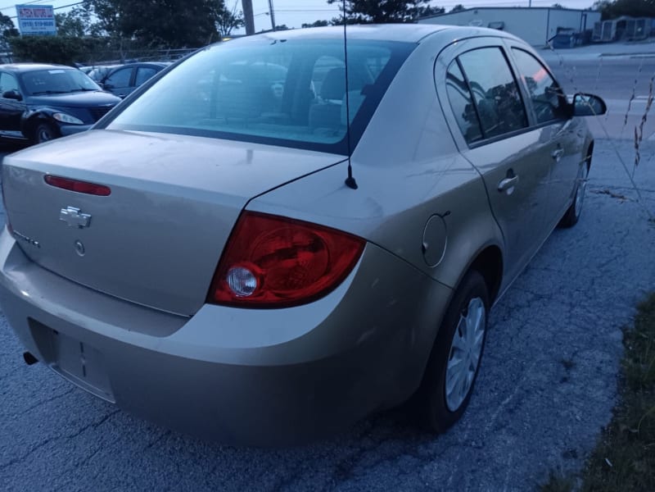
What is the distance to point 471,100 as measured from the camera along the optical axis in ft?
8.56

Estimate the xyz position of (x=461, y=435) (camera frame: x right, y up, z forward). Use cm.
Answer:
(58, -82, 246)

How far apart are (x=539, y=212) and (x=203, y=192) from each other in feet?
7.47

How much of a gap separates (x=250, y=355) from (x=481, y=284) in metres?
1.26

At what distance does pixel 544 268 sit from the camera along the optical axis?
4207 millimetres

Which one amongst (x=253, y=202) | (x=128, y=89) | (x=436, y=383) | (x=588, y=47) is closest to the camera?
(x=253, y=202)

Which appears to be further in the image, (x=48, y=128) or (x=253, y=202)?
(x=48, y=128)

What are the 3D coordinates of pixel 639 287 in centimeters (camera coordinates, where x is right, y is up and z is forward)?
(209, -28, 381)

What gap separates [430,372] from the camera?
7.23 feet

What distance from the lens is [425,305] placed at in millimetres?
1987

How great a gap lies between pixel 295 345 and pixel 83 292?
2.88 feet

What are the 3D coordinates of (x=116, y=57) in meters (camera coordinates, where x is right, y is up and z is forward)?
(-12.05, 10.74, 32.50)

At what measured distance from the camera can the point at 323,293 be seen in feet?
5.47

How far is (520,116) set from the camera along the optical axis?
3143 mm

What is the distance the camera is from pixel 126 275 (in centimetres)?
188

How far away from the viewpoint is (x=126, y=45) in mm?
40344

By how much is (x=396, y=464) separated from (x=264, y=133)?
4.69ft

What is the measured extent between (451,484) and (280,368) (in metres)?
1.00

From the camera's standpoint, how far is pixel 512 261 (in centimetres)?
301

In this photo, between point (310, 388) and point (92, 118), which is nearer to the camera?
point (310, 388)

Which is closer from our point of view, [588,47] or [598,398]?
[598,398]

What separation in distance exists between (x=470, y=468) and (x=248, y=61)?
2.06 meters

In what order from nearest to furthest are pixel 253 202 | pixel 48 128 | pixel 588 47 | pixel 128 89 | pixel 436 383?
pixel 253 202 < pixel 436 383 < pixel 48 128 < pixel 128 89 < pixel 588 47
